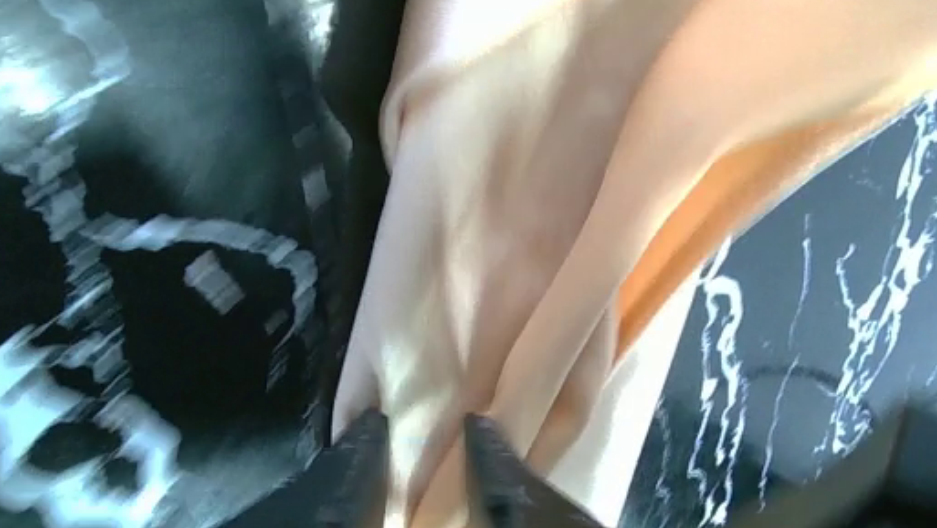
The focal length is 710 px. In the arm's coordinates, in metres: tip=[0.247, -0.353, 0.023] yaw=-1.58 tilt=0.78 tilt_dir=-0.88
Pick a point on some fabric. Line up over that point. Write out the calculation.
Fabric: pixel (631, 66)
Where the gripper would land: (421, 429)
Error right in the image ≈ 0.054 m
Error up in the image ≈ 0.071 m
Image right, in the arm's axes = (cos(yaw), sin(yaw)) = (cos(-1.58), sin(-1.58)) = (-0.009, -1.000)
Image up, in the arm's axes = (-sin(yaw), cos(yaw)) = (1.000, -0.009)
Move = error right × image right + error up × image up = 0.054 × (-0.009, -1.000) + 0.071 × (1.000, -0.009) = (0.071, -0.055) m
New position = tip + move = (0.247, -0.353) + (0.071, -0.055) = (0.318, -0.408) m
Distance to move = √(0.071² + (-0.055)²) = 0.090 m
Lined up before the move (within 0.02 m)? 0.090 ≥ 0.02, so no
